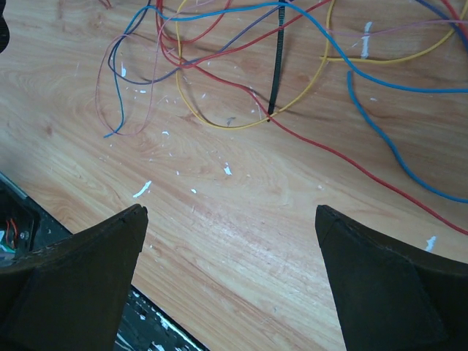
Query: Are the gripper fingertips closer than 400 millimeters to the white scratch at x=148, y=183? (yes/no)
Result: Yes.
